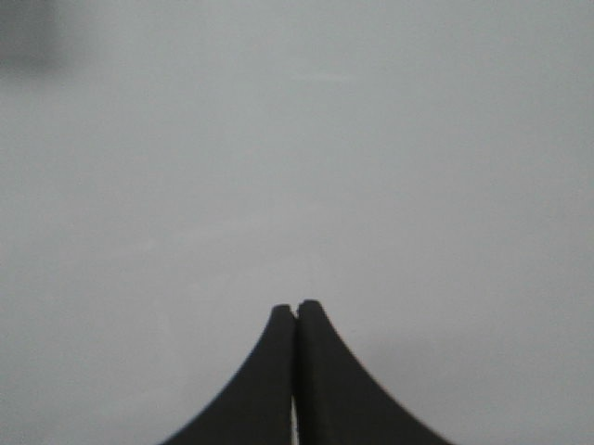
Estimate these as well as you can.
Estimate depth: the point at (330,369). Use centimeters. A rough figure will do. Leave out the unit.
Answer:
8
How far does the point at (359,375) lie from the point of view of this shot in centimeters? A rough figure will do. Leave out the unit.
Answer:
8
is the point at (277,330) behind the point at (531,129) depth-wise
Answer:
no
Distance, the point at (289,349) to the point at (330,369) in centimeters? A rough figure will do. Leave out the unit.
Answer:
1
